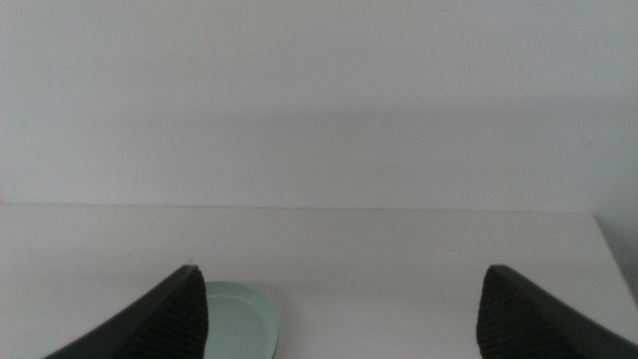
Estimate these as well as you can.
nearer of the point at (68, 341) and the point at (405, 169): the point at (68, 341)
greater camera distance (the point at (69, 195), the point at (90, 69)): the point at (69, 195)
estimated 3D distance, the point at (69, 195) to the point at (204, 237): 323 mm
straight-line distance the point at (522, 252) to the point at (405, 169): 190 mm
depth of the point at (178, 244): 656 mm
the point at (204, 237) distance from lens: 666 mm
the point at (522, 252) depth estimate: 588 mm
